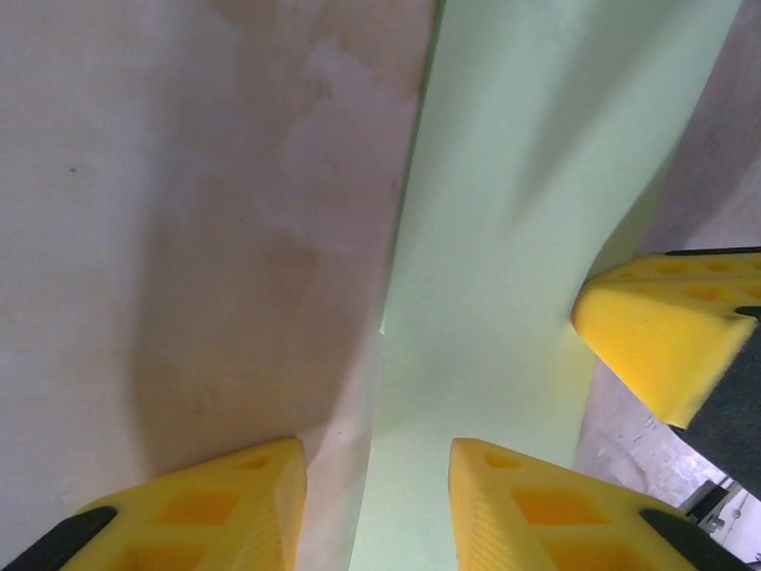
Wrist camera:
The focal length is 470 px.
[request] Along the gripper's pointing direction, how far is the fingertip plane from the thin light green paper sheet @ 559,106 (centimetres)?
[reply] 4.2 centimetres along the approach axis.
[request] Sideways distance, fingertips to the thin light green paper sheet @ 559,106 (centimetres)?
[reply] 4.0 centimetres to the right or so.
